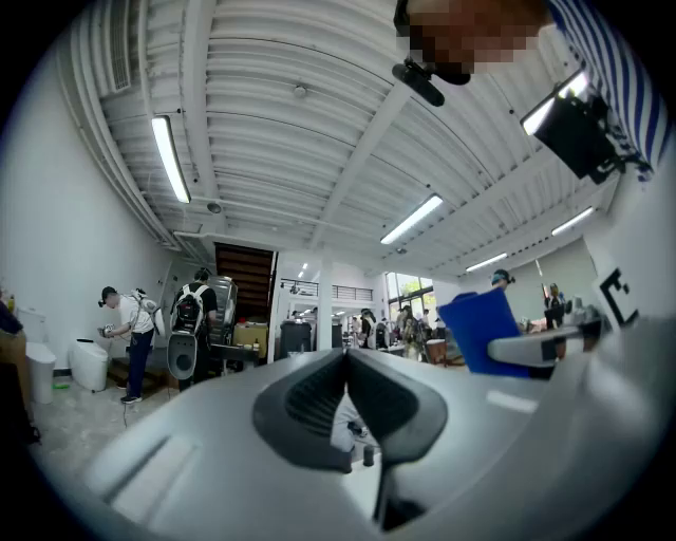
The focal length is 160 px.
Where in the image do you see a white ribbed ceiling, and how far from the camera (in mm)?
[317,127], 1203 mm

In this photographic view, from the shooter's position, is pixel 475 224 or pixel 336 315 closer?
pixel 475 224

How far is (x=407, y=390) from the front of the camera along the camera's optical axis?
57 millimetres

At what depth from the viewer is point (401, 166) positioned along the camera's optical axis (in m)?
1.615

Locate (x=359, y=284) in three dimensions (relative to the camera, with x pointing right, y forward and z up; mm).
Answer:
(520, 4305, -416)

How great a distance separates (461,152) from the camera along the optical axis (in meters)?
1.306

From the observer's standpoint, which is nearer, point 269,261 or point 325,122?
point 325,122

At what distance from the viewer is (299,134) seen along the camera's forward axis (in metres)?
1.256

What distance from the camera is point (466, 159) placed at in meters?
1.359

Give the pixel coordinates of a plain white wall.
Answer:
[63,255]

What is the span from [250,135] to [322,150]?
758 millimetres

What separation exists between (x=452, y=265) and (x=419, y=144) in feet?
10.909

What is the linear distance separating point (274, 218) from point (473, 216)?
10.778ft

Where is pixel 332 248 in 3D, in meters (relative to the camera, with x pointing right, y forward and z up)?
(-0.165, 3.113, 0.409)

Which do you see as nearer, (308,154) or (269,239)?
(308,154)

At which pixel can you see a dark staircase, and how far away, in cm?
(245, 277), 290.3 cm

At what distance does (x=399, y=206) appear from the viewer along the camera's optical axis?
2180 mm

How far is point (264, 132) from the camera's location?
118.8 cm

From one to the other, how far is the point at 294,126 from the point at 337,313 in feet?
11.955

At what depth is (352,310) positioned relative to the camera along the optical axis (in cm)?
397.6
